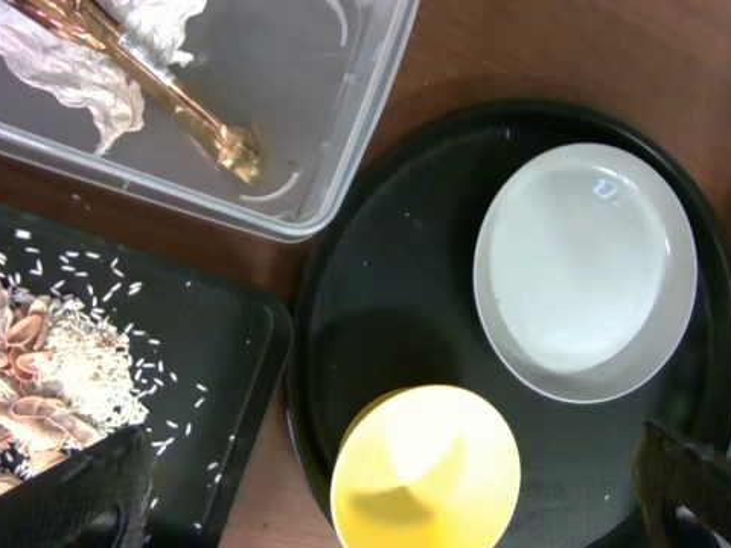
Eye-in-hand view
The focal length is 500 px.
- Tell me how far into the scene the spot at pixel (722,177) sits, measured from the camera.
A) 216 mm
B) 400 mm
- B)
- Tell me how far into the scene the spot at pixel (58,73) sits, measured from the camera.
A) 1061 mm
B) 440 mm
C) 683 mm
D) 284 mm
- D)
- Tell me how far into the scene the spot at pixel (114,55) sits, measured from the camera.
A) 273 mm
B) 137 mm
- A)
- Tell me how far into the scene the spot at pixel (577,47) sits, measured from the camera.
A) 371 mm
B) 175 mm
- A)
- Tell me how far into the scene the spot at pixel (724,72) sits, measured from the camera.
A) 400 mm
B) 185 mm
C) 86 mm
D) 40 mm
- A)
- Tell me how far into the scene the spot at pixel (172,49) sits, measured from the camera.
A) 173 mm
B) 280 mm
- B)
